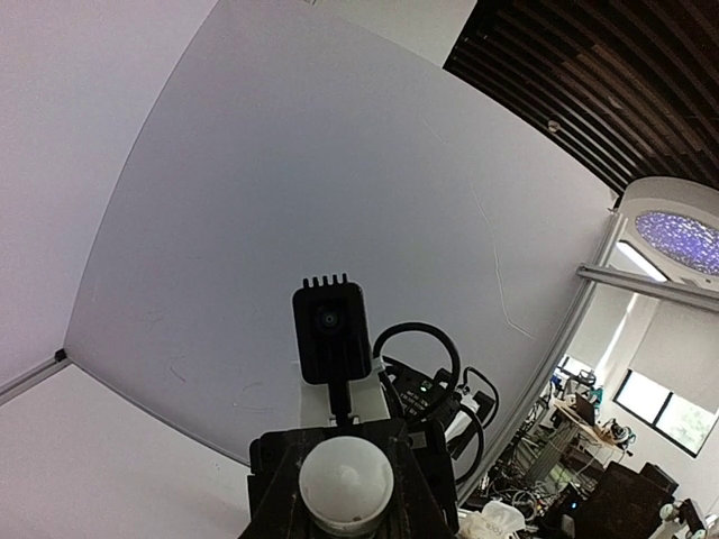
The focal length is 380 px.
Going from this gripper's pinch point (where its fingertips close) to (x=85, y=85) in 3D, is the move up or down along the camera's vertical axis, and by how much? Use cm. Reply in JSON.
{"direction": "up", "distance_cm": 34.0}

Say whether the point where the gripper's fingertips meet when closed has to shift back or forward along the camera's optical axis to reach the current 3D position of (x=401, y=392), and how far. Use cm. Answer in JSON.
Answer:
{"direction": "forward", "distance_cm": 17.3}

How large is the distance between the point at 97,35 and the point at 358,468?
66.1cm

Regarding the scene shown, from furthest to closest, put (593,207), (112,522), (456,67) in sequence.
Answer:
(456,67)
(593,207)
(112,522)

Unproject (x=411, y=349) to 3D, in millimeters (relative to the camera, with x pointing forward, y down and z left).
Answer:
(786, 181, -132)

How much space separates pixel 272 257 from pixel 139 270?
30.0 centimetres

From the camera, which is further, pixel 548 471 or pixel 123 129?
pixel 548 471

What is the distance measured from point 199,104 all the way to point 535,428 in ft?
11.709

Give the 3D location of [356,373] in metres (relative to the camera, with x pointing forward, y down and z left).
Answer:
(0.188, 0.055, -0.004)

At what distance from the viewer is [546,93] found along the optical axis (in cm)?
245.7

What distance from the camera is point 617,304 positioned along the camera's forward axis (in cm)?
430.1

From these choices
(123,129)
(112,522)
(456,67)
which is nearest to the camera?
(112,522)

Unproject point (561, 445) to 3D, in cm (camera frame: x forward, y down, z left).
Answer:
(264.2, 153.1, -178.7)

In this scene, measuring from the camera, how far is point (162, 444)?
2.219 ft

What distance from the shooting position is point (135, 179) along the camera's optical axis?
28.35 inches

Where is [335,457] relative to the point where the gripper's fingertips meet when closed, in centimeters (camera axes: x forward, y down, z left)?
(-2.6, -1.5, 0.2)

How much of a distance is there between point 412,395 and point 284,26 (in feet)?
2.472

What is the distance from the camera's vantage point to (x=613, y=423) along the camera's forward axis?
219.8 cm

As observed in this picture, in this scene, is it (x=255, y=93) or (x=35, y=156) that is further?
(x=255, y=93)

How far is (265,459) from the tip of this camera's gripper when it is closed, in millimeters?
100

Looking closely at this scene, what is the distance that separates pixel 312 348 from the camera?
19.3cm

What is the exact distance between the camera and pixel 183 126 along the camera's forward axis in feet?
2.333

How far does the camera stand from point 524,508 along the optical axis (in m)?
2.228

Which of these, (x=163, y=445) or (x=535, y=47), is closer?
(x=163, y=445)

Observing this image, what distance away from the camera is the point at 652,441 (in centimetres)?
355.0

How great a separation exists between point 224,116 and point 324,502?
0.776 meters

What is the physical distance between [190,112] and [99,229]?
329mm
